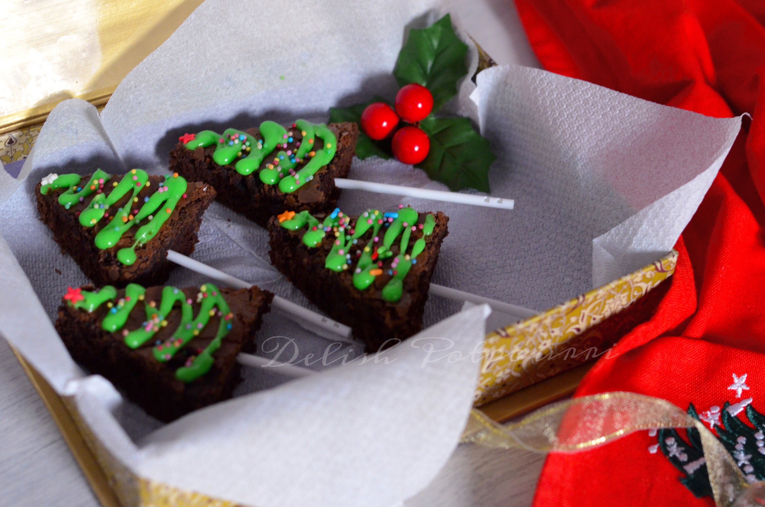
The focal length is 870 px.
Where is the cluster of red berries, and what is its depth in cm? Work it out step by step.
Location: (407, 112)
Endpoints: (401, 89), (402, 161)
Span in pixels = √((402 − 401)² + (161 − 89)²) = 72 px
Physical span ≈ 3.0 cm
Depth = focal length × physical span ÷ span in pixels = 870 × 3.0 ÷ 72 = 36.2 cm
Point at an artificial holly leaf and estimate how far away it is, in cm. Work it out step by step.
Location: (433, 60)
Endpoints: (433, 110), (438, 20)
Span in pixels = √((438 − 433)² + (110 − 20)²) = 90 px
Physical span ≈ 3.8 cm
Depth = focal length × physical span ÷ span in pixels = 870 × 3.8 ÷ 90 = 36.7 cm
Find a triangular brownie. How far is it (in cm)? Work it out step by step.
Location: (163, 340)
Endpoints: (59, 334), (253, 346)
Span in pixels = √((253 − 59)² + (346 − 334)²) = 194 px
Physical span ≈ 6.2 cm
Depth = focal length × physical span ÷ span in pixels = 870 × 6.2 ÷ 194 = 27.8 cm
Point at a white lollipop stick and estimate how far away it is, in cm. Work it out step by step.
Location: (278, 302)
Endpoints: (167, 253), (349, 335)
Span in pixels = √((349 − 167)² + (335 − 253)²) = 200 px
Physical span ≈ 6.9 cm
Depth = focal length × physical span ÷ span in pixels = 870 × 6.9 ÷ 200 = 30.0 cm
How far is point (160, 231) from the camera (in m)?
0.310
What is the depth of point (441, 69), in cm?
36.8
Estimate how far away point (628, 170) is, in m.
0.311
